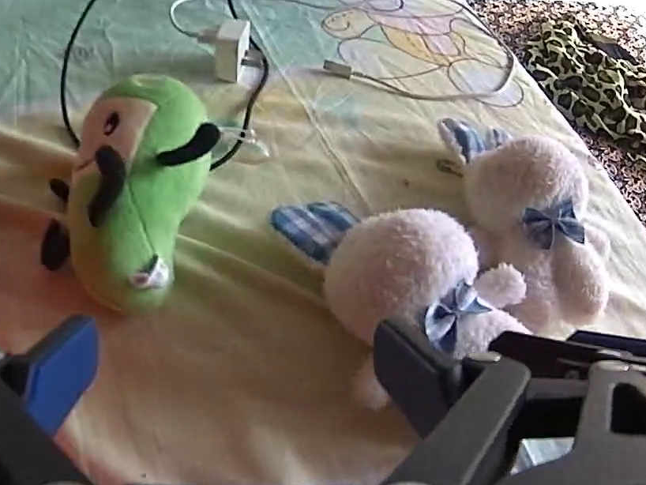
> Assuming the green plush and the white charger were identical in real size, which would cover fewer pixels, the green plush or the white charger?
the white charger
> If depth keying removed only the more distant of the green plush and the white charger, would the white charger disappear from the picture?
yes
